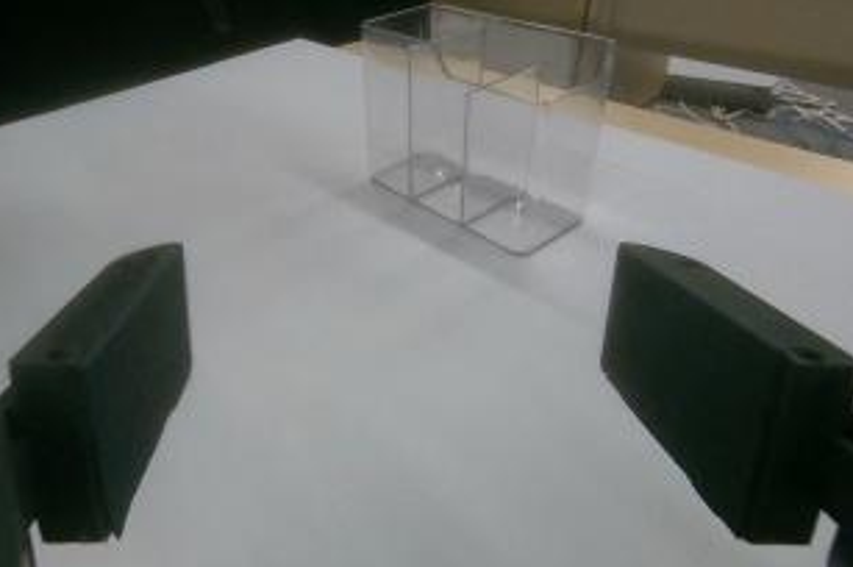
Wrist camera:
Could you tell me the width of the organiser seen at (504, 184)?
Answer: 131 mm.
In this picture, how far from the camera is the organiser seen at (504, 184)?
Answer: 305 mm.
